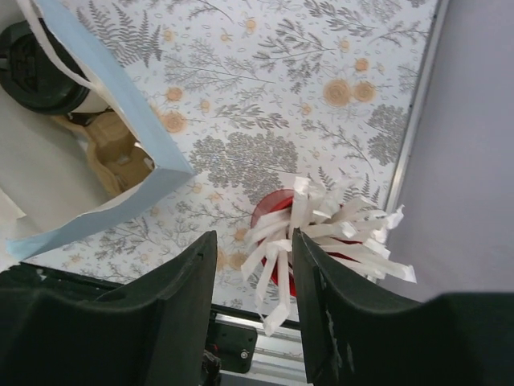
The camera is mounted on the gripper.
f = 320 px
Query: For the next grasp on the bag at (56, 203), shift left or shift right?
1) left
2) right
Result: 1)
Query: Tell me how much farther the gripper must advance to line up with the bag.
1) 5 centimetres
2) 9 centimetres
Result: 2)
